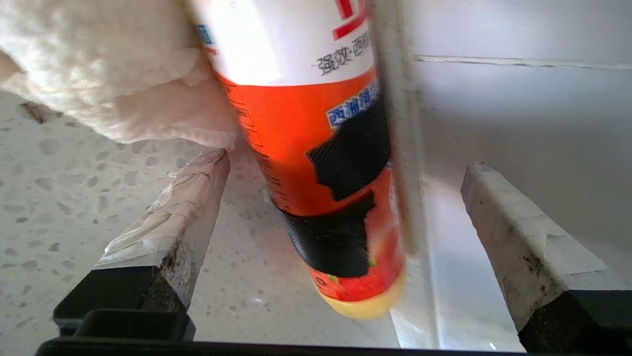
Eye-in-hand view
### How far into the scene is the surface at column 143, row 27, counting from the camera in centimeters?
8.1

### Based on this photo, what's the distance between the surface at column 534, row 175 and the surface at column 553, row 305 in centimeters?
7.5

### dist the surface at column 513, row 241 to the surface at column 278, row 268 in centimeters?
11.7

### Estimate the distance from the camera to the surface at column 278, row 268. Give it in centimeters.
17.6

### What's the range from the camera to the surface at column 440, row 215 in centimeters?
18.7

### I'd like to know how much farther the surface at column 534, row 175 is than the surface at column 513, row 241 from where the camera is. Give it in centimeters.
3.9

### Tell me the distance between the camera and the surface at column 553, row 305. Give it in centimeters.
7.8

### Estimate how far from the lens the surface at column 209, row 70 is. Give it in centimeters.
10.5

